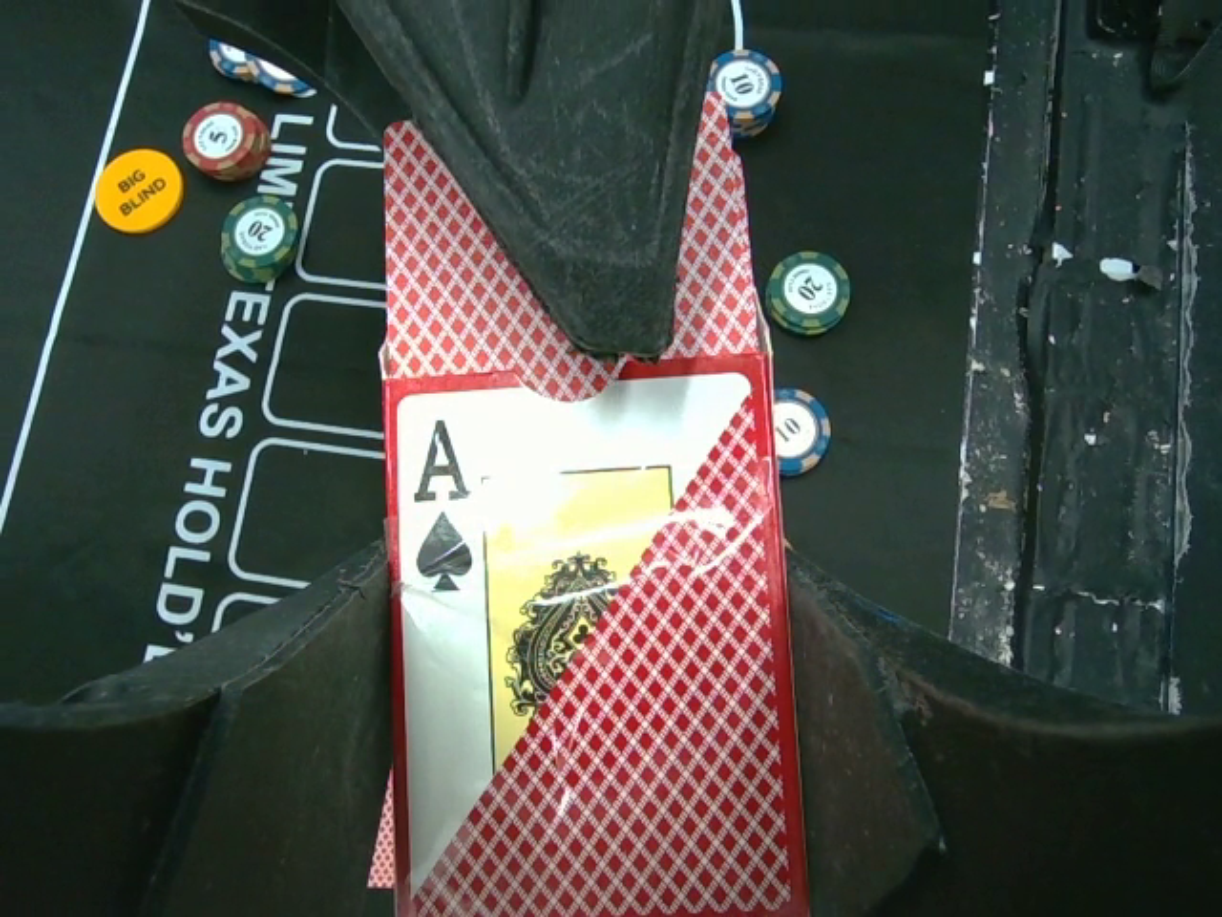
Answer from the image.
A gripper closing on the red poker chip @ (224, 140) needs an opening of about 43 millimetres.
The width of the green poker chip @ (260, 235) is 40 millimetres.
